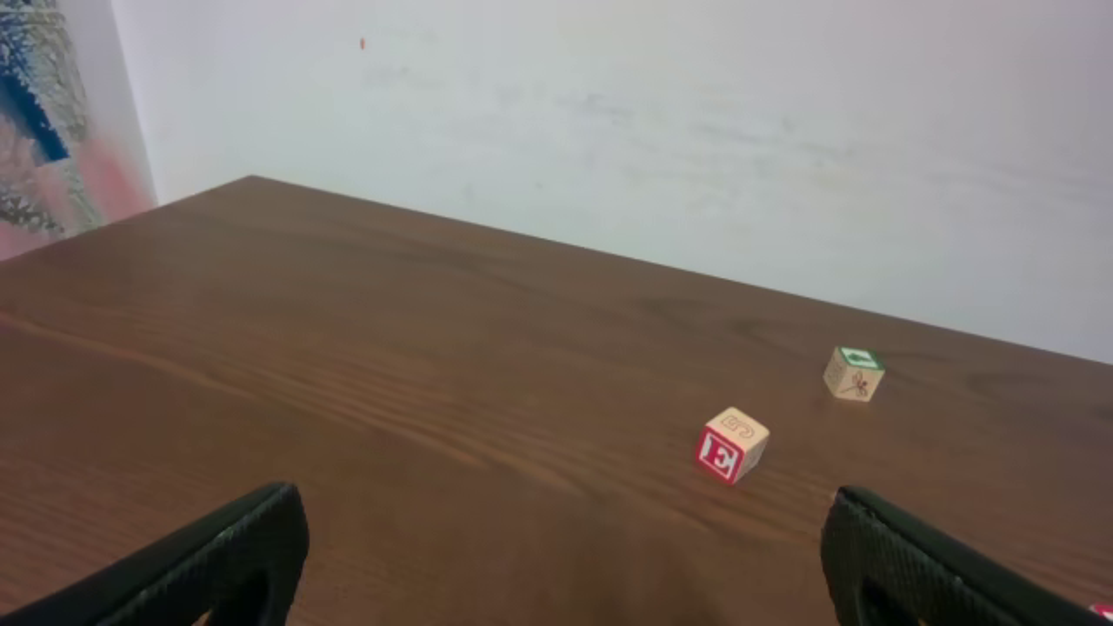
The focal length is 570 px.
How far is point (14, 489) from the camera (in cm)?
28.3
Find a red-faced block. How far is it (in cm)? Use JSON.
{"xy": [733, 440], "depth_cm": 33.8}
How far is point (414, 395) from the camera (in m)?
0.384
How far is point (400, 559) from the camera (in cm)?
27.7
